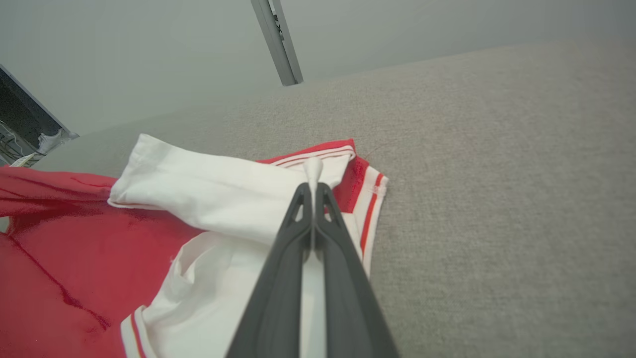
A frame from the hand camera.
(1) Report the point-to-point distance between the spot at (351, 36) and the spot at (308, 120). Report lengths in cm. Round it. Say it as you would aloud.
Solution: Forty-two centimetres.
(2) Depth comparison between the spot at (270, 109) and the spot at (82, 270): which is farther?
Solution: The spot at (270, 109).
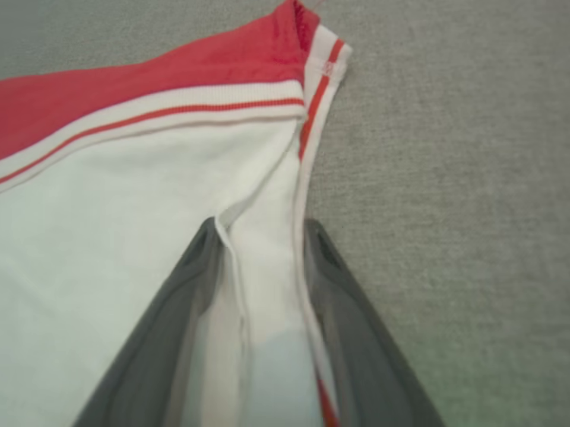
(3) Report the point-to-point distance between the spot at (511, 203) and the spot at (521, 307). Report lengths in cm. Round it. Say it as you would aloud.
Solution: Three centimetres.
(4) Depth comparison between the spot at (515, 289) and the spot at (75, 53): which is farther?
Solution: The spot at (75, 53).
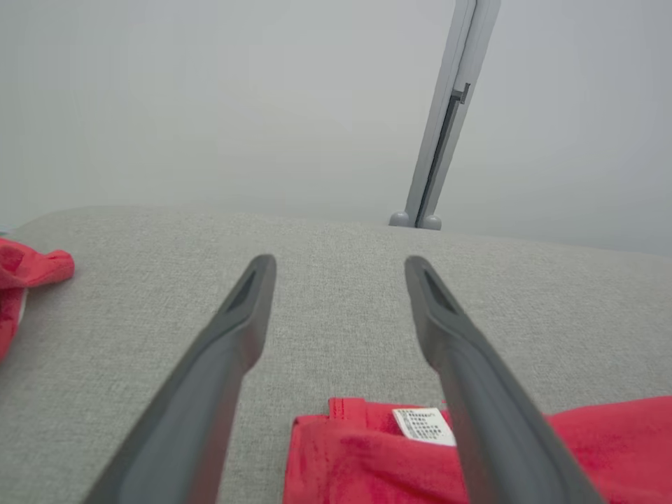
(5) Report the point-to-point distance between the spot at (295, 288) and the spot at (389, 28). Report lengths in cm. Round it. Say it as you would aloud.
Solution: Forty-seven centimetres.
(6) Depth comparison between the spot at (351, 45) and the spot at (178, 169): which is farther?
Solution: The spot at (178, 169).
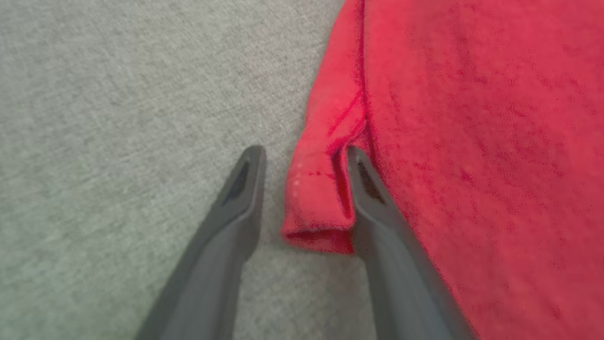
(7) Report the point-to-point distance between the spot at (80, 271) and the spot at (297, 279). Report lengths in cm. Round it. Say it as you would aloud.
Solution: Five centimetres.
